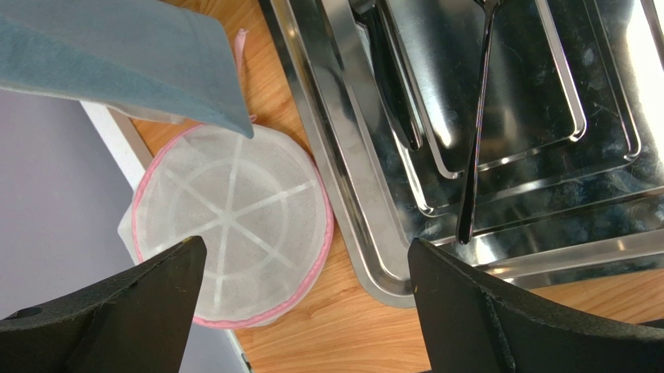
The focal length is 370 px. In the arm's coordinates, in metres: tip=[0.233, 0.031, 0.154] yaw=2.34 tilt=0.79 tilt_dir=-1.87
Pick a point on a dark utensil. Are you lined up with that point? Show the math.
Dark utensil: pixel (462, 227)
Where the gripper would land if lowered vertically: (394, 194)
Error right in the picture ≈ 0.051 m
Error up in the picture ≈ -0.020 m
Picture right, in the arm's axes = (cos(yaw), sin(yaw)) = (cos(2.34), sin(2.34)) = (-0.696, 0.718)
Picture up, in the arm's axes = (-sin(yaw), cos(yaw)) = (-0.718, -0.696)
Move = error right × picture right + error up × picture up = 0.051 × (-0.696, 0.718) + (-0.020) × (-0.718, -0.696) = (-0.021, 0.051) m
Target = tip + move = (0.233, 0.031) + (-0.021, 0.051) = (0.212, 0.082) m
Distance to move = √((-0.021)² + 0.051²) = 0.055 m
Lined up (within 0.02 m)? 0.055 ≥ 0.02, so no
